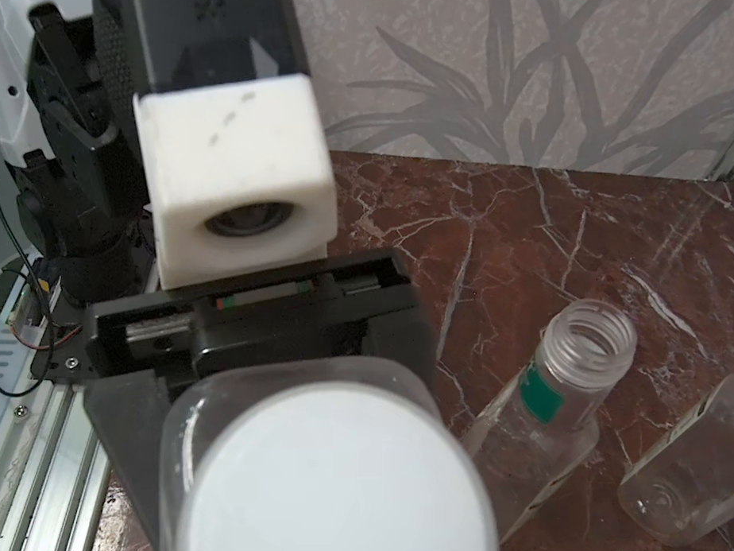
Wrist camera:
Prompt: Find the depth of the spot at (619, 166). Use meters. Leave out the unit.
Response: 0.813

Prompt: Find the depth of the spot at (347, 457). Use meters. Leave out the unit.
Response: 0.067

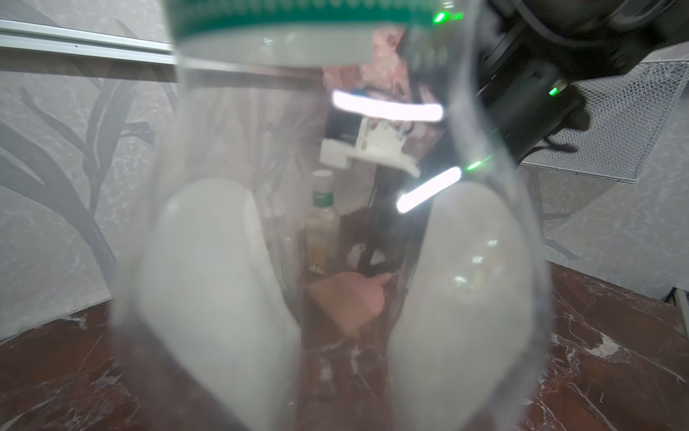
Prompt: Find the depth of the spot at (621, 57). Use meters. Leave out the unit.
Response: 0.137

Prompt: Find the depth of the spot at (106, 400). Use meters. Leave out the unit.
Response: 0.292

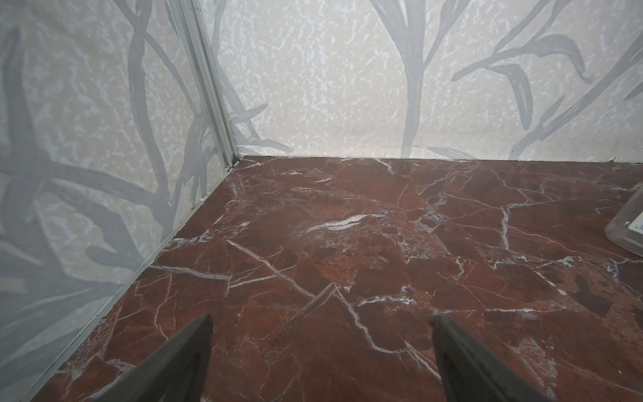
Prompt: Find the depth of the spot at (497, 49). Use meters. Leave out the unit.
Response: 0.363

Prompt: Find the depth of the spot at (190, 101). Use meters. Leave out the unit.
Response: 0.406

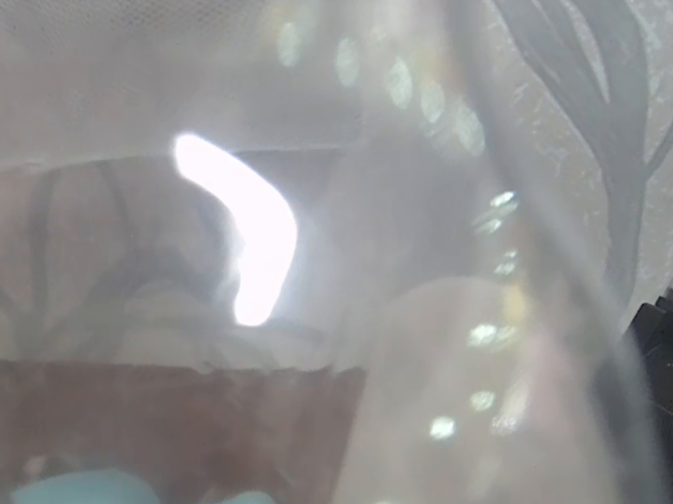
Prompt: Find the depth of the spot at (517, 132). Use meters. Leave out the unit.
Response: 0.635

Prompt: Find the depth of the spot at (529, 199). Use meters. Leave out the unit.
Response: 0.636

